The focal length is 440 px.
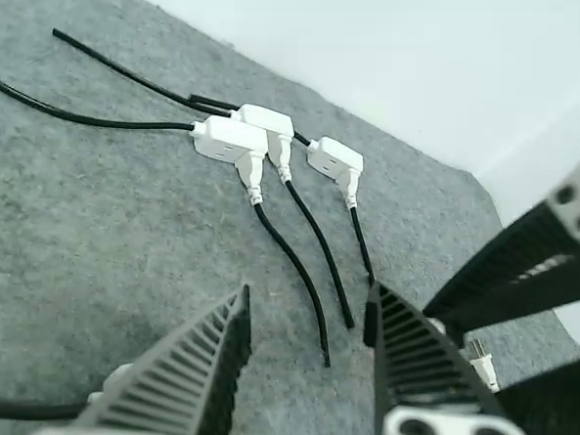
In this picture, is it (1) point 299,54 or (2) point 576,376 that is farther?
(1) point 299,54

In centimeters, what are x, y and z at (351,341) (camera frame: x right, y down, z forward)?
(4.3, 8.7, 30.8)

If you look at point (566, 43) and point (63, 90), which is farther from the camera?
point (566, 43)

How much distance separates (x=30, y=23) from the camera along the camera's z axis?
29.9cm

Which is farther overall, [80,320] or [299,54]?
[299,54]

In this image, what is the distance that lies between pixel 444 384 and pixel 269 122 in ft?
0.987

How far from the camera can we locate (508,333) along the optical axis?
0.482 meters

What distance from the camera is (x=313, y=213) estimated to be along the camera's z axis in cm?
37.9

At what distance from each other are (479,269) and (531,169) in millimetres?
669

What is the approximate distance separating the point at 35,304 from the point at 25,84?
0.473 feet

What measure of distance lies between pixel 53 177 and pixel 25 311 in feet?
0.261

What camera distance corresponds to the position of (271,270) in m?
0.300

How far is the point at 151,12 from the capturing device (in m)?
0.412

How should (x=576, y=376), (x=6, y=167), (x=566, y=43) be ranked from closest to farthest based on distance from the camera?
(x=576, y=376)
(x=6, y=167)
(x=566, y=43)

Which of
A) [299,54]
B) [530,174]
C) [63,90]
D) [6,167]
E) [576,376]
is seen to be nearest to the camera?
[576,376]

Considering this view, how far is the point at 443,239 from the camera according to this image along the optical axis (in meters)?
0.529

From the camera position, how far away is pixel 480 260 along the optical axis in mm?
141

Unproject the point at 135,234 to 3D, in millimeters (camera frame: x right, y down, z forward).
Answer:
(-87, 9, 248)

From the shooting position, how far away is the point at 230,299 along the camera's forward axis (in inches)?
4.41

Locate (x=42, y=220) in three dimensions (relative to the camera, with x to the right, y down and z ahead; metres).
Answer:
(-0.122, 0.001, 0.219)

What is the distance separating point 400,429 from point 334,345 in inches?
8.86

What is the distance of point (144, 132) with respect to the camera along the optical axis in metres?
0.304

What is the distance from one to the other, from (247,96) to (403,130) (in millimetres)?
292
